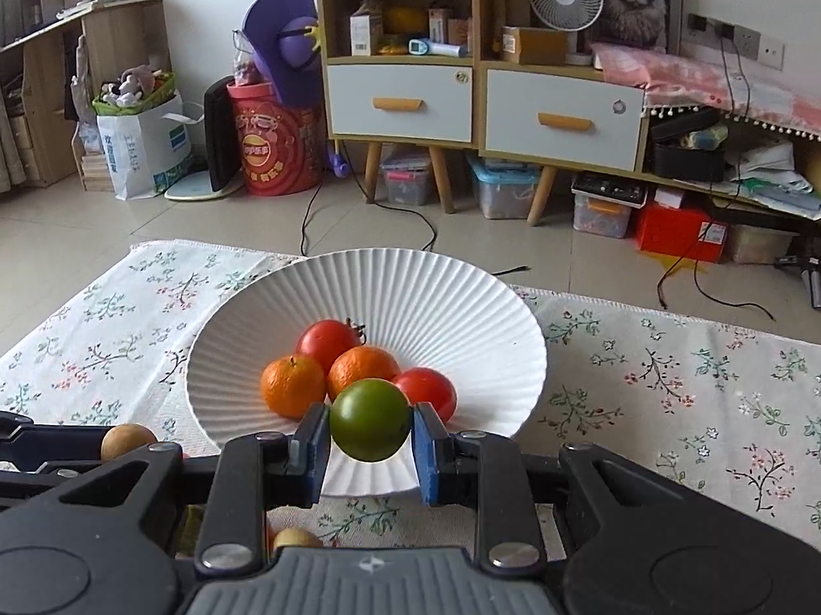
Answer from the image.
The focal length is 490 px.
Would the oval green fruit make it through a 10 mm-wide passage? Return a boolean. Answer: false
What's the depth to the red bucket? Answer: about 1307 mm
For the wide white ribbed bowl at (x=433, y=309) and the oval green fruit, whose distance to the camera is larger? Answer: the wide white ribbed bowl
